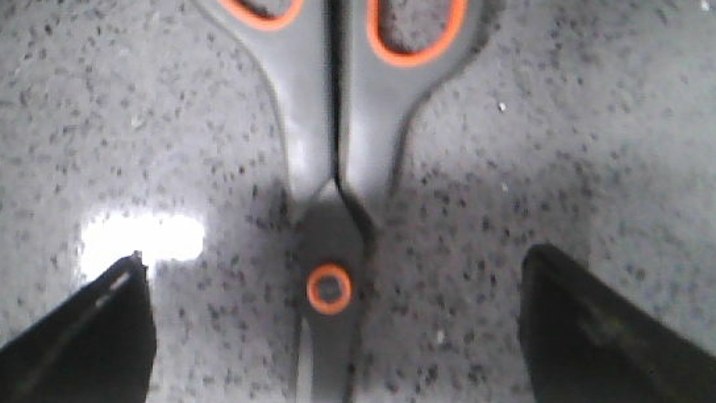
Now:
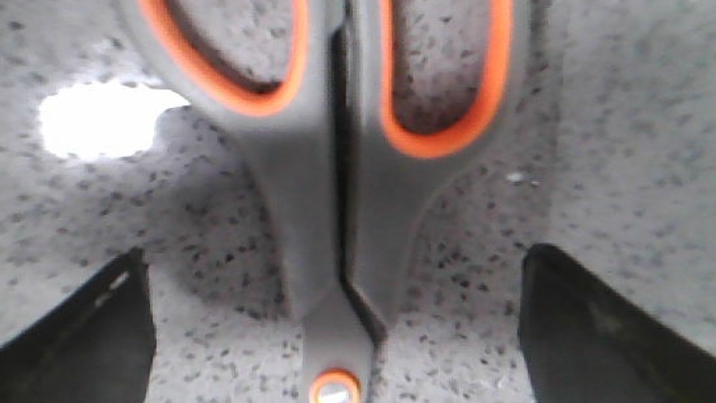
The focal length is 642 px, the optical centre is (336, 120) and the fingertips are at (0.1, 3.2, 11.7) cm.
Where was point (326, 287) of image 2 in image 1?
[322, 181]
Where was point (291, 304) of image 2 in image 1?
[293, 197]
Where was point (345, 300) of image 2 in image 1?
[339, 199]
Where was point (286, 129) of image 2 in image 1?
[290, 41]
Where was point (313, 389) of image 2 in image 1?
[311, 283]
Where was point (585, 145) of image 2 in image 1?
[542, 74]
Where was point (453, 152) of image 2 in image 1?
[427, 60]
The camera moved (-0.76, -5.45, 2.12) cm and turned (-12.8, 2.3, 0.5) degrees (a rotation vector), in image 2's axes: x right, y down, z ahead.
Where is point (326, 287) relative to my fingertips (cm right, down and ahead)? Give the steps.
Same point in image 1: (322, 181)
Lens distortion: small
Without the rotation = (322, 181) rotated by (12.8, -2.3, -0.5) degrees = (296, 37)
Parallax in y = 37 - 287 = -250 px
Pixels from centre = 37 - 120 = -83 px
Depth = (focal length * move down - pixels from centre * move ahead) / parallax = (642 * (-5.45) - (-83) * 2.12) / (-250) = (-3498.9 - (-175.96)) / (-250) = -3322.94 / (-250) = 13.3 cm
Right of the camera = (x - centre x) * depth / focal length = (326 - 336) * 13.3 / 642 = -0.2 cm
Down from the camera = (y - centre y) * depth / focal length = (287 - 120) * 13.3 / 642 = 3.5 cm
Offset = (right, down, depth) - fingertips = (-0.2, 3.5, 13.3) - (0.1, 3.2, 11.7) = (-0.3, 0.3, 1.6) cm
Between the fingers? maybe
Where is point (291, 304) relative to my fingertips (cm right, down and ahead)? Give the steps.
Same point in image 1: (293, 197)
Lens distortion: small
Without the rotation = (293, 197) rotated by (12.8, -2.3, -0.5) degrees = (267, 53)
Parallax in y = 53 - 304 = -251 px
Pixels from centre = 53 - 120 = -67 px
Depth = (focal length * move down - pixels from centre * move ahead) / parallax = (642 * (-5.45) - (-67) * 2.12) / (-251) = (-3498.9 - (-142.04)) / (-251) = -3356.86 / (-251) = 13.4 cm
Right of the camera = (x - centre x) * depth / focal length = (291 - 336) * 13.4 / 642 = -0.9 cm
Down from the camera = (y - centre y) * depth / focal length = (304 - 120) * 13.4 / 642 = 3.8 cm
Offset = (right, down, depth) - fingertips = (-0.9, 3.8, 13.4) - (0.1, 3.2, 11.7) = (-1.0, 0.6, 1.7) cm
Between the fingers? maybe
